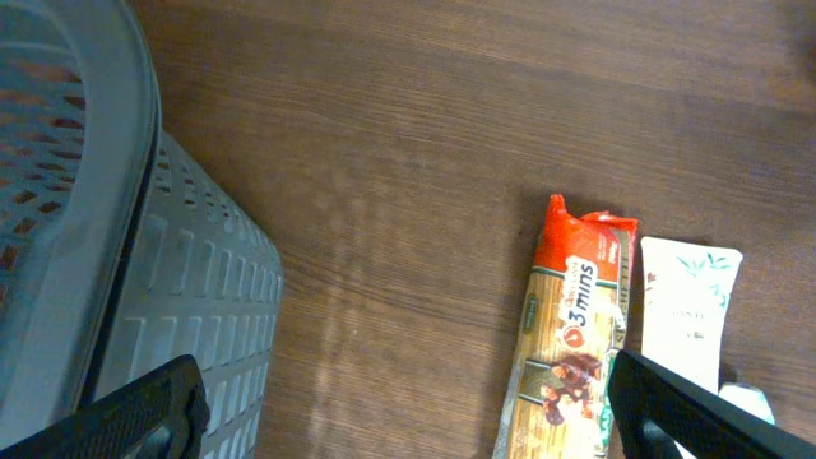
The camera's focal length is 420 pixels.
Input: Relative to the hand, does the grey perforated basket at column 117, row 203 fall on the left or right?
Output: From what I can see, left.
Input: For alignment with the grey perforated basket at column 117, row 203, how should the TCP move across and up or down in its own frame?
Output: You'd move 63 millimeters to the left and 38 millimeters up.
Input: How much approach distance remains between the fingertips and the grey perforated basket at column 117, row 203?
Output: The grey perforated basket at column 117, row 203: 13 millimeters.
